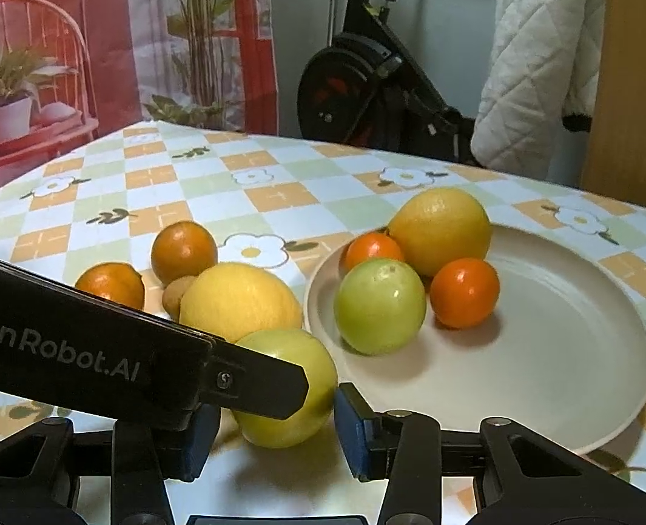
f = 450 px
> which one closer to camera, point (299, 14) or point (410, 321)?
point (410, 321)
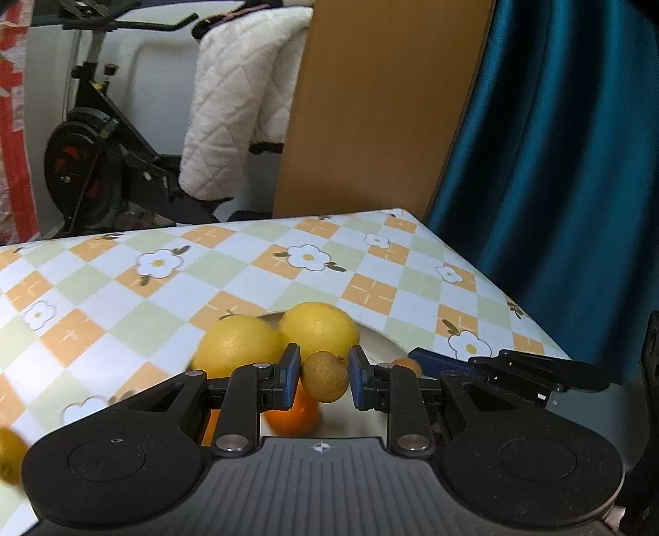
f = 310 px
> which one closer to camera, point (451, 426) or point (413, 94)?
point (451, 426)
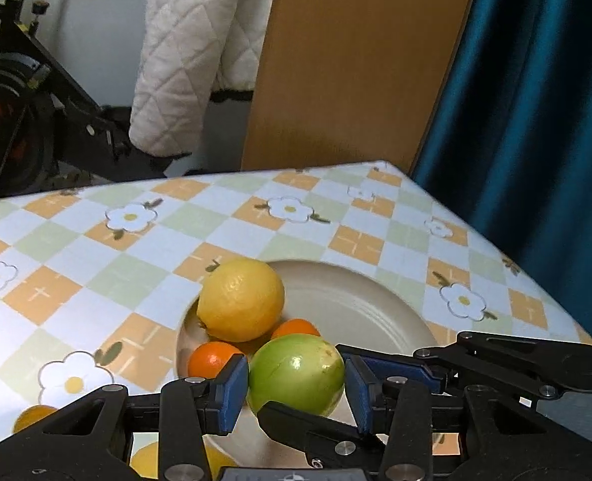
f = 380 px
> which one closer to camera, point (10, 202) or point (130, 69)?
point (10, 202)
